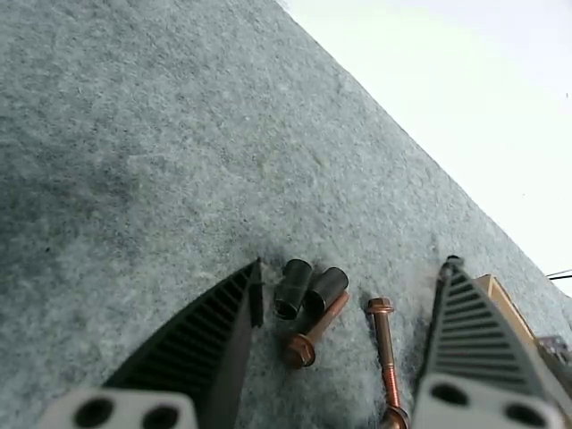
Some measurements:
distance from camera to the point at column 151, row 179? -> 211 mm
Judging from the image, how far is the point at column 170, row 333 from the point at column 151, row 179? -> 131 mm
In terms of distance from the camera, does the point at column 305, row 101 exceed the point at column 442, row 113? -> No
Depth check: which is nearer the camera, the point at column 544, row 29 or the point at column 141, row 399? -> The point at column 141, row 399
what depth is the point at column 170, row 333 at -> 96 mm
